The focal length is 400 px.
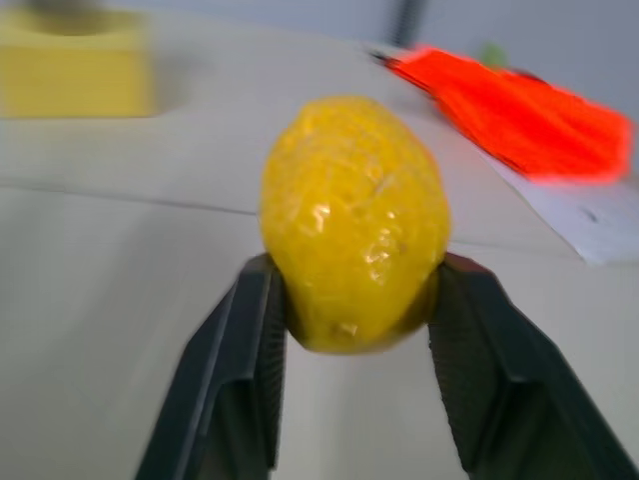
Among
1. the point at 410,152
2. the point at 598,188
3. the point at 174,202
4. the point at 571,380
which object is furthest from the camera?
the point at 598,188

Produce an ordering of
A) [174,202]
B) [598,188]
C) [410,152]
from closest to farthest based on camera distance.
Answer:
[410,152], [174,202], [598,188]

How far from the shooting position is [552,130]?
1.149 ft

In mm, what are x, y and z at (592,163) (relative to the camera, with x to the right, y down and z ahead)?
(250, -68, 351)

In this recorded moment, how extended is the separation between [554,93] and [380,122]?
0.382 metres

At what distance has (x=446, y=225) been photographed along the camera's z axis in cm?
8.6

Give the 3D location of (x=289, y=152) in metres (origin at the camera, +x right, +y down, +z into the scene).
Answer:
(-0.006, -0.019, 0.089)

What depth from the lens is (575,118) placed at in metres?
0.359

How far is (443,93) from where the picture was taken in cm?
37.0

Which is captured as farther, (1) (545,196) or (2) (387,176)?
(1) (545,196)

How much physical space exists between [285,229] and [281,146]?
25mm

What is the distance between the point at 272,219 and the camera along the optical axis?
0.083m

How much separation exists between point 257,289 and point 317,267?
0.012m

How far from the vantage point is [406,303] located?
79 millimetres

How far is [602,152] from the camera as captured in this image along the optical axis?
1.148ft

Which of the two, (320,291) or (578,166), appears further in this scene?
(578,166)

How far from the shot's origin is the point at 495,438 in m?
0.066

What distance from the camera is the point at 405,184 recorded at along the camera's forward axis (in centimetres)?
7.9

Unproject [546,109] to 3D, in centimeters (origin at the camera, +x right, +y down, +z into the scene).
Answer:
(21.2, -11.9, 35.7)

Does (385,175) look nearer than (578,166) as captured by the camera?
Yes

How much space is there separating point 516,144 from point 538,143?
0.021 m

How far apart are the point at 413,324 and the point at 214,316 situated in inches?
1.61

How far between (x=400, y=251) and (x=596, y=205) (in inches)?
12.12
